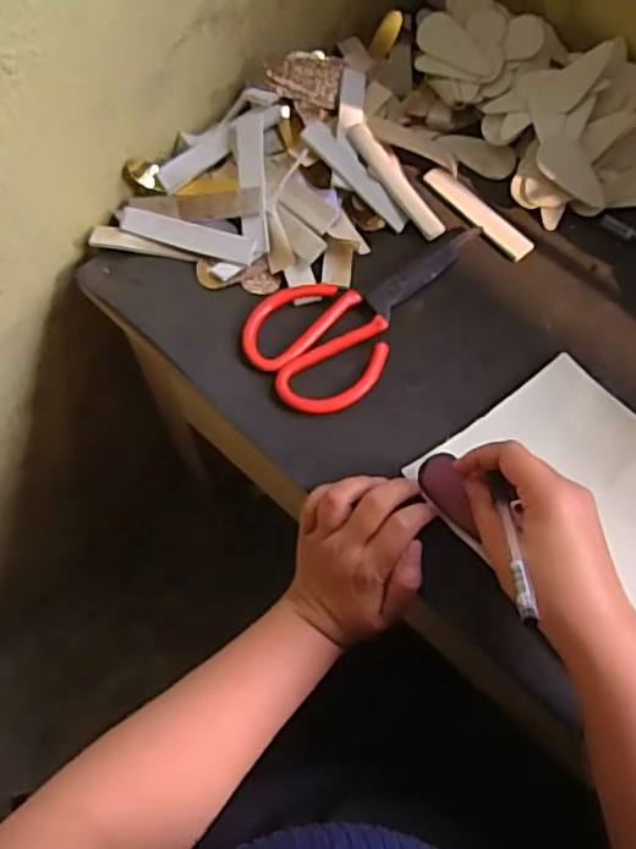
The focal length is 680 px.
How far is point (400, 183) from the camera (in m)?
0.54
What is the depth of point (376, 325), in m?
0.50
